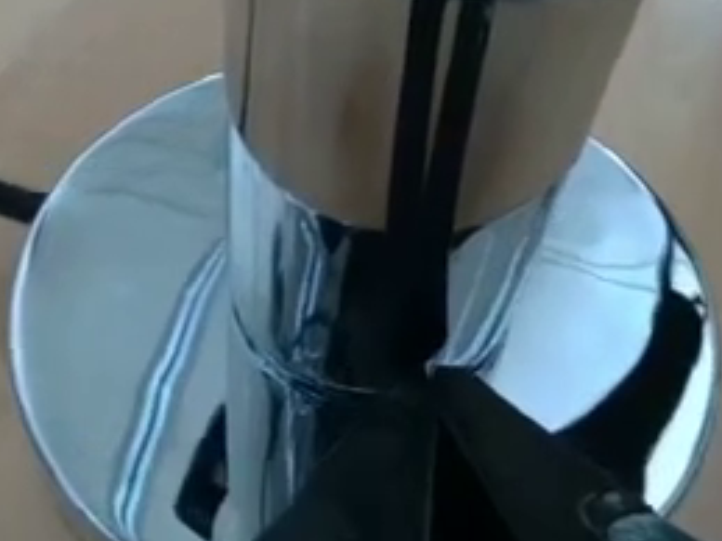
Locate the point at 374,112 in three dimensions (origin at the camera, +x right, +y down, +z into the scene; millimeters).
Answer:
(1, -15, 86)

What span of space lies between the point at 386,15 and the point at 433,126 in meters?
0.01

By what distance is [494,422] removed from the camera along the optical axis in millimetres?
89

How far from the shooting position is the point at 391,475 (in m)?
0.08

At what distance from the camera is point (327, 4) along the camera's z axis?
0.260ft

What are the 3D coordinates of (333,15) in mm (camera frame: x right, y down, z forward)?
(-3, -23, 80)

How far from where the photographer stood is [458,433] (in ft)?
0.28

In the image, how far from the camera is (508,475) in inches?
3.06

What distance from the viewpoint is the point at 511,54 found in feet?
0.27

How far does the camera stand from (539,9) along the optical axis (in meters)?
0.08

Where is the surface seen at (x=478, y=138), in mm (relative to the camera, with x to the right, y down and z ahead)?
(11, -13, 88)

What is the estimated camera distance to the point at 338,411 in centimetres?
11.3

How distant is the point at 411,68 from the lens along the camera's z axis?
8.2cm
